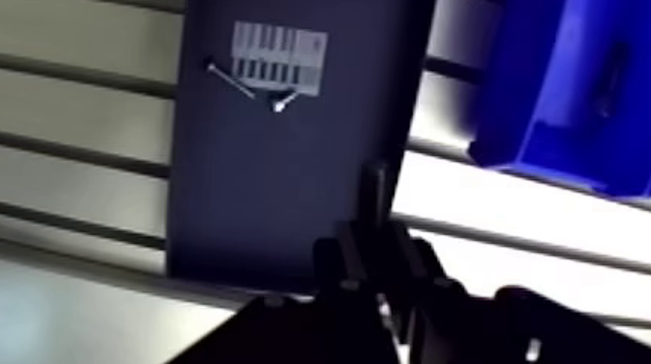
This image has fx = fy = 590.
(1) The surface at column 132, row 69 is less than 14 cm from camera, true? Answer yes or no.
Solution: no
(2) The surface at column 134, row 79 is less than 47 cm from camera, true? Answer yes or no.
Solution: yes
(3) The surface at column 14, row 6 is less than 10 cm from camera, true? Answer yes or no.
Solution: no
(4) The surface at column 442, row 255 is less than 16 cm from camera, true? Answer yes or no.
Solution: no
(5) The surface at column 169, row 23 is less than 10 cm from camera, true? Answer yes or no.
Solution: no
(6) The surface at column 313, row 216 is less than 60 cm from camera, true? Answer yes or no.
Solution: yes
